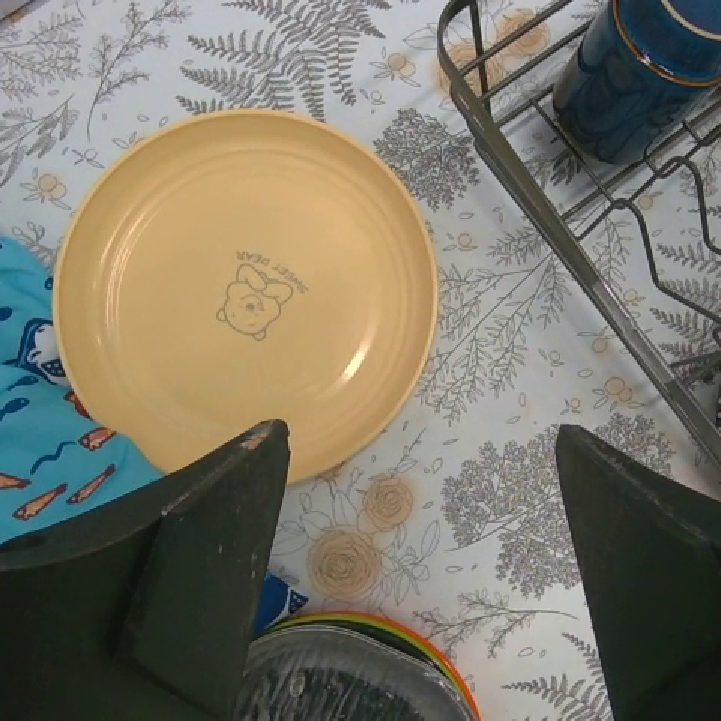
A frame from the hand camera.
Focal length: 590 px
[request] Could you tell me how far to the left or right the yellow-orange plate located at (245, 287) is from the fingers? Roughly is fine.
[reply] 10 cm to the left
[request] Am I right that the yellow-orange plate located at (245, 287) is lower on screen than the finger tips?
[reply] no
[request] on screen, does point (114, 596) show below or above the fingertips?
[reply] below
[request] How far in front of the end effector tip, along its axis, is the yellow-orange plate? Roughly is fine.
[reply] 16 cm
